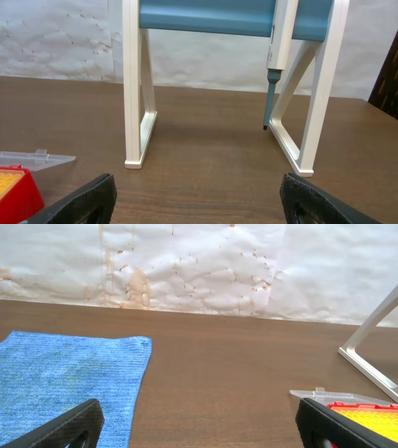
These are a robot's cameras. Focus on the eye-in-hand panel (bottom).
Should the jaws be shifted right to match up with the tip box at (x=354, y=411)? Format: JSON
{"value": true}

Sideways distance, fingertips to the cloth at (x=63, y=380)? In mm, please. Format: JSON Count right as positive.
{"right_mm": -222}

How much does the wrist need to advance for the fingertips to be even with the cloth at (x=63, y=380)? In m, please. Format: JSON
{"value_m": 0.170}

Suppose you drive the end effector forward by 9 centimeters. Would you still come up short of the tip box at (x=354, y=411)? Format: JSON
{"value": true}

